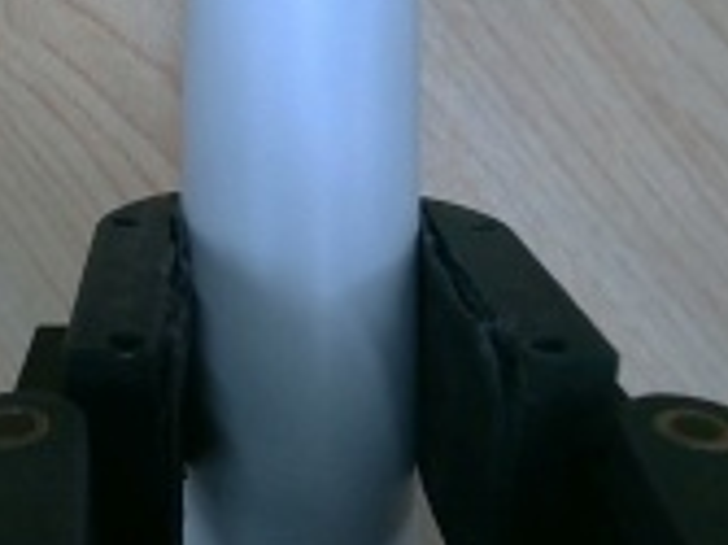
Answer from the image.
1. How far from the camera would you say pixel (311, 534) is? Reply in plain English.
Pixel (311, 534) sits 8.7cm from the camera.
2. What's the z-distance of pixel (516, 359) from the camera? Reply in plain English.
From the lens, pixel (516, 359) is about 7.5cm away.
3. Where along the depth axis is pixel (63, 115), counting from the camera? Reply in plain English.
In this image, the depth of pixel (63, 115) is roughly 11.9cm.
4. What's the camera depth reading for pixel (516, 429)? Reply in plain English.
Judging by eye, pixel (516, 429) is 7.5cm from the camera.
